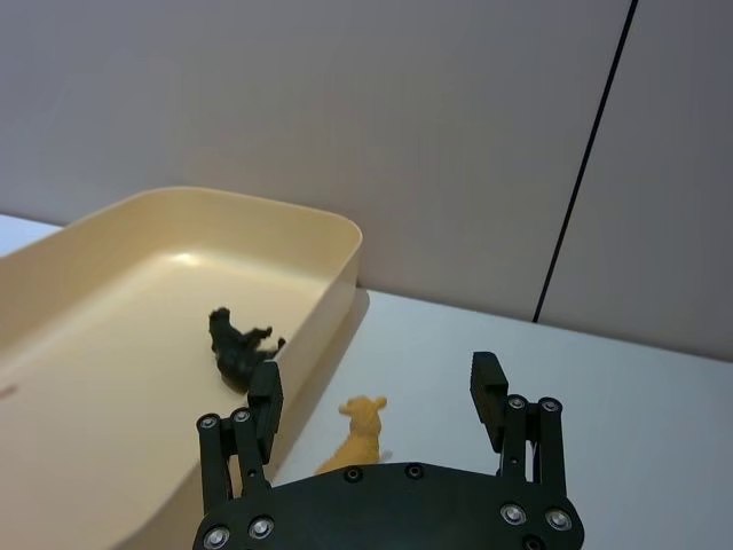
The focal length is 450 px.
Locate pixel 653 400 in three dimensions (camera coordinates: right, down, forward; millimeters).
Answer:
(234, 102, 363)

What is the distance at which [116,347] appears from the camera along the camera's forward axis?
38.9 centimetres

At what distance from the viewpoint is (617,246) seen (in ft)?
1.218

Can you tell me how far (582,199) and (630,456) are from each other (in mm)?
196

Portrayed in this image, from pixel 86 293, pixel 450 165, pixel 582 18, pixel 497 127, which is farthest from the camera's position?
pixel 86 293

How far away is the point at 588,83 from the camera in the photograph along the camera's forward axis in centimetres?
31.6

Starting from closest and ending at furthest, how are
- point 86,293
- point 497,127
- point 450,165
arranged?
point 497,127, point 450,165, point 86,293

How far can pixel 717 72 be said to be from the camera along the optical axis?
11.40 inches

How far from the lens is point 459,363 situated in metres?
0.390

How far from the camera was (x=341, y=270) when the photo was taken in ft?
1.168

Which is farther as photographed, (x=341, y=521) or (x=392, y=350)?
(x=392, y=350)

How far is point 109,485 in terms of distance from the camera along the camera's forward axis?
29.3 cm

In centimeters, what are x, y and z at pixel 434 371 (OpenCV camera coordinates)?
(5.8, 8.1, 38.2)

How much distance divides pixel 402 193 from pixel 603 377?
235 mm

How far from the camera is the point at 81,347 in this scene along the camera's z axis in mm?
384

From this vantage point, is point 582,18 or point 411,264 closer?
point 582,18

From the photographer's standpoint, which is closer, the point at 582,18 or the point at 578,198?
the point at 582,18

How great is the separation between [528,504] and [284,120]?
0.371 metres

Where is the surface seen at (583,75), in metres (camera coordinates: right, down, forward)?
(0.153, -0.141, 0.314)

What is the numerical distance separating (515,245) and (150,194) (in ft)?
1.182

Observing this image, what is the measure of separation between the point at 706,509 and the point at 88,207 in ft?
2.139

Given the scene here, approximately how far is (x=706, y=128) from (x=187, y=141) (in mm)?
436

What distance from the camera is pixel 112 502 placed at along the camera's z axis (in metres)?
0.285
